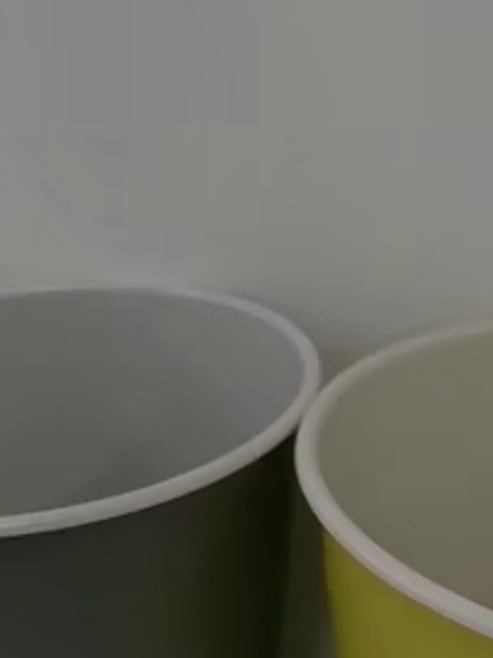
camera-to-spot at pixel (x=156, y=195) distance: 0.417 meters
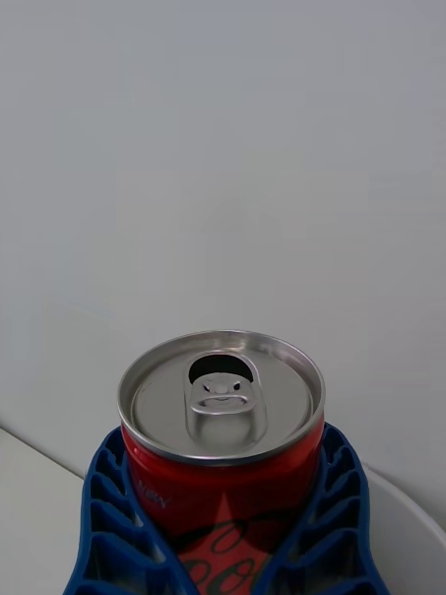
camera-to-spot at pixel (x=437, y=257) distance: 0.185 meters
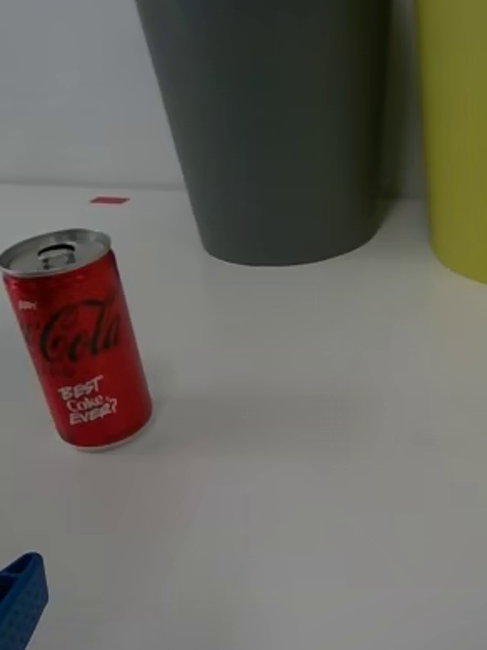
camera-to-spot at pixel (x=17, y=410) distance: 0.384 meters
